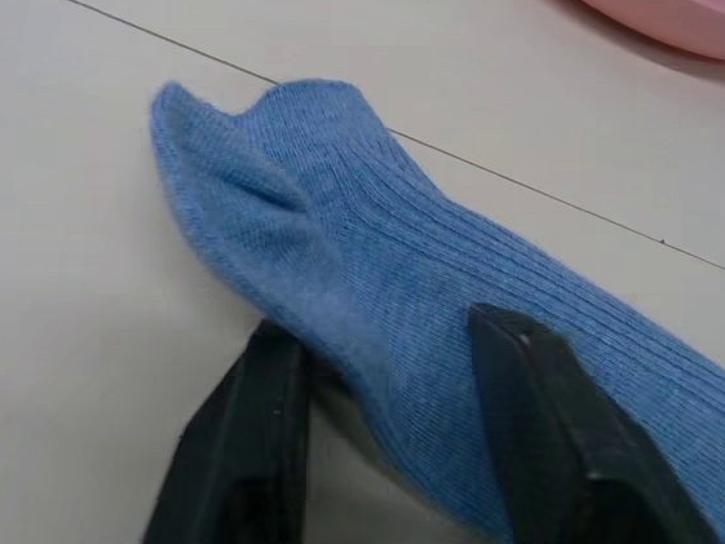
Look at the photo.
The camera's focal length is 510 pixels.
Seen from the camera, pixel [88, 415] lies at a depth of 79 mm.
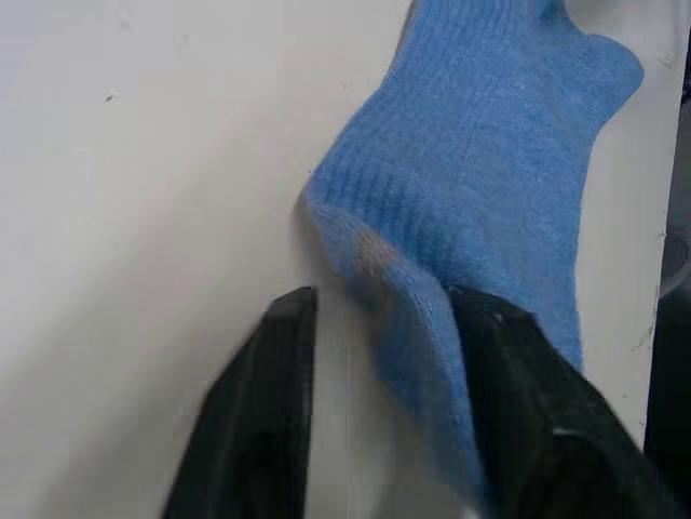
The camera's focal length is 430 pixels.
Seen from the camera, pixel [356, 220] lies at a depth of 95 mm.
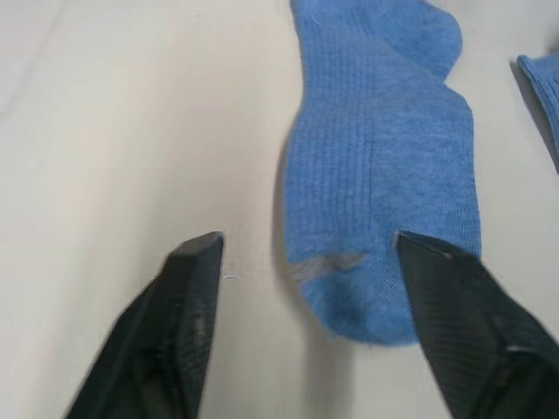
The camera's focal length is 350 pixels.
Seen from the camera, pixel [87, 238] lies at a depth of 144 mm.
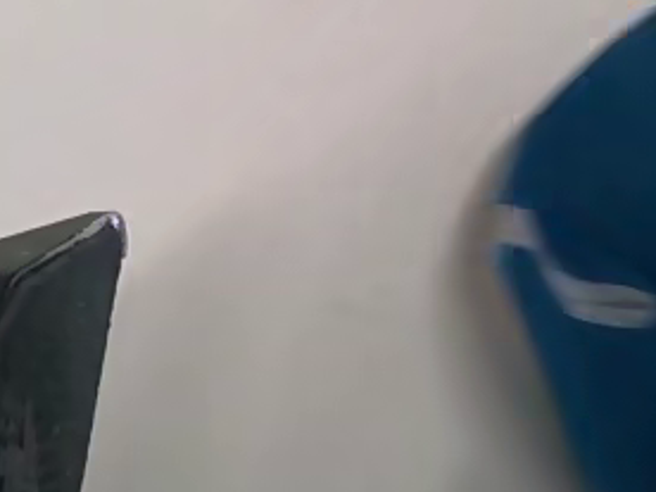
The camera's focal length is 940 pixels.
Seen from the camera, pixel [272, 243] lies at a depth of 148 mm.
